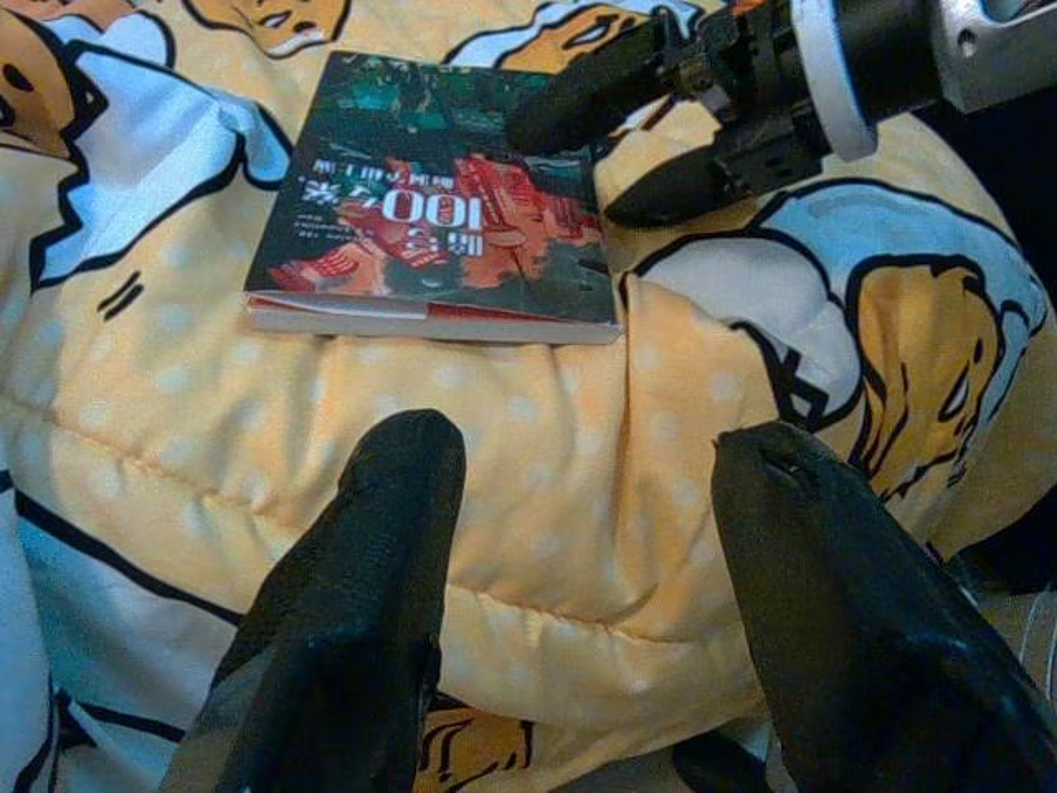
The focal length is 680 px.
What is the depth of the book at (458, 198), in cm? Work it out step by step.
True size ≈ 13.5 cm
Opposite edges: (279, 190), (596, 205)
Size in pixels = √((596 − 279)² + (205 − 190)²) = 317 px
Distance from the camera = focal length × true size ÷ size in pixels = 680 × 13.5 ÷ 317 = 29.0 cm
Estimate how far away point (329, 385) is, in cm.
23.3
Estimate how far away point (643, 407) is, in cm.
25.4
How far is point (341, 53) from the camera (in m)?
0.352
